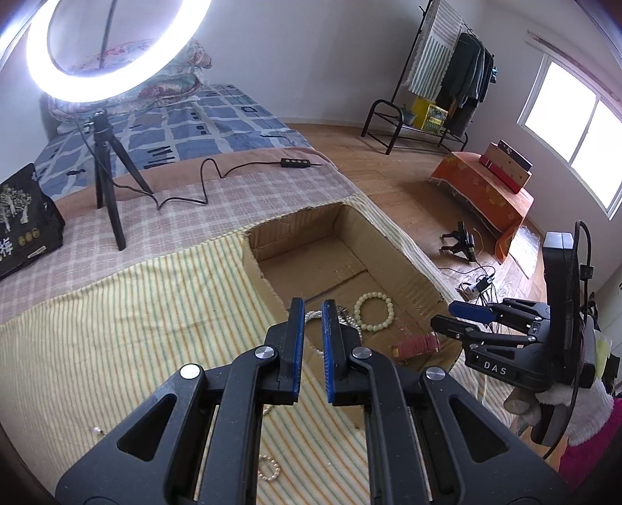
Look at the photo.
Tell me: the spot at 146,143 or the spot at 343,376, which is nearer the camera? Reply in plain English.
The nearer to the camera, of the spot at 146,143 and the spot at 343,376, is the spot at 343,376.

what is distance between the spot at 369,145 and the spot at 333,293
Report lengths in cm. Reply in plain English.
Taking depth into account, the spot at 369,145 and the spot at 333,293 are 168.6 centimeters apart.

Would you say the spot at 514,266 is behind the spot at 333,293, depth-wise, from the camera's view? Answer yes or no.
Yes.

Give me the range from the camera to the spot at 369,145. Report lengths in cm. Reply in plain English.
Seen from the camera, the spot at 369,145 lies at a depth of 170.7 centimeters.

